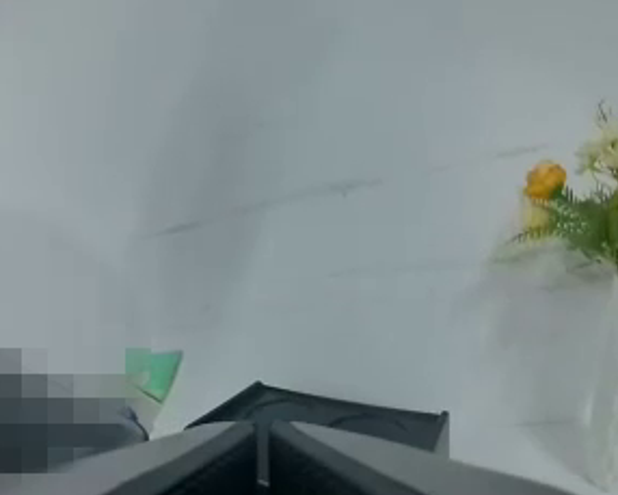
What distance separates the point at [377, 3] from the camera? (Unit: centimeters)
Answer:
35.3 centimeters
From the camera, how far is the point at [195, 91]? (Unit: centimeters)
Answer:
45.4 centimeters
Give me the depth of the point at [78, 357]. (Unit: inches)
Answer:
25.7 inches
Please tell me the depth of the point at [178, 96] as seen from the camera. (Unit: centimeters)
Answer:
46.7 centimeters
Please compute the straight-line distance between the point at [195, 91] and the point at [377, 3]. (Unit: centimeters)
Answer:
28.3 centimeters
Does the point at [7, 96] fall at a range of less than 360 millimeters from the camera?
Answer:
no
